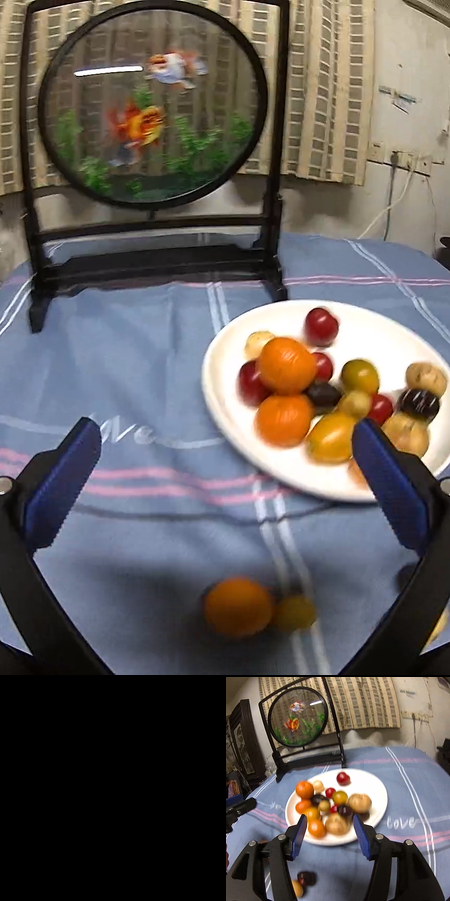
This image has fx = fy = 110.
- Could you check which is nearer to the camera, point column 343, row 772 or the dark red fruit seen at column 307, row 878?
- the dark red fruit seen at column 307, row 878
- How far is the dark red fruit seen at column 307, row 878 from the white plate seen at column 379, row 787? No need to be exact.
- 25 cm
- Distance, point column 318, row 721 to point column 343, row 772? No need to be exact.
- 25 cm
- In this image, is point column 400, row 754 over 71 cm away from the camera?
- no
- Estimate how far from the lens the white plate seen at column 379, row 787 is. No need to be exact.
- 25 cm
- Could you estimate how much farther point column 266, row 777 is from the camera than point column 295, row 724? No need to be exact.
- 92 cm
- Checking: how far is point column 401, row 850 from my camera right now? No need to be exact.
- 6 cm
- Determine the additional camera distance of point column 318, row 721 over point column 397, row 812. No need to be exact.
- 16 cm
